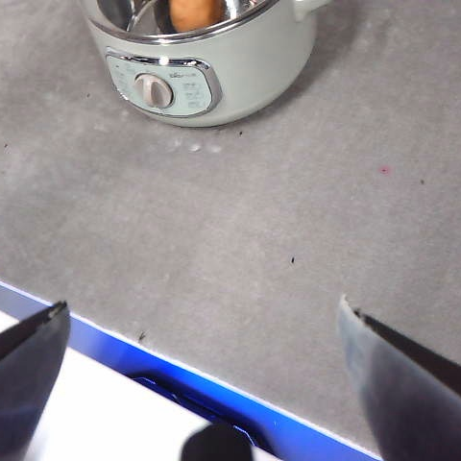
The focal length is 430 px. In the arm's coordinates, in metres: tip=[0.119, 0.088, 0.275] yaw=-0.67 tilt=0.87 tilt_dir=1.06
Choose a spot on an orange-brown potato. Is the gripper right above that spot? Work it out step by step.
Orange-brown potato: at (189, 14)
Spot straight below the gripper: (263, 406)
Gap right in the image ≈ -0.054 m
Gap up in the image ≈ 0.374 m
Image right, in the arm's axes = (cos(yaw), sin(yaw)) = (cos(-0.67), sin(-0.67)) = (0.784, -0.621)
Image up, in the arm's axes = (-sin(yaw), cos(yaw)) = (0.621, 0.784)
Move = gap right × image right + gap up × image up = -0.054 × (0.784, -0.621) + 0.374 × (0.621, 0.784) = (0.190, 0.327) m
New position = tip + move = (0.119, 0.088) + (0.190, 0.327) = (0.309, 0.415) m
Length of the move = √(0.190² + 0.327²) = 0.378 m
Lined up (within 0.02 m)? 0.378 ≥ 0.02, so no
